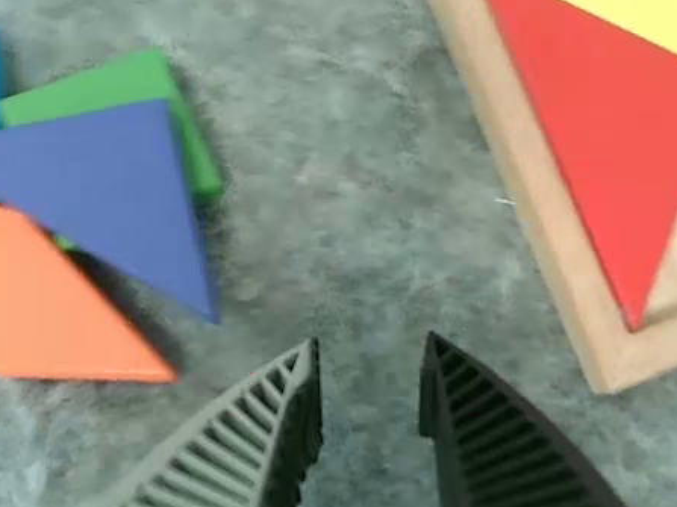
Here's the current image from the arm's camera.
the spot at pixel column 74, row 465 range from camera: 13 centimetres
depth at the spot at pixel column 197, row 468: 10 centimetres
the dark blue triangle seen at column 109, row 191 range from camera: 13 centimetres
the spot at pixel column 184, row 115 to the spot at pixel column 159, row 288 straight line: 4 centimetres
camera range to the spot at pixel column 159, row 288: 13 centimetres
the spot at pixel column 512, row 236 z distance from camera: 15 centimetres
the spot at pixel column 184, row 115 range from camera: 15 centimetres
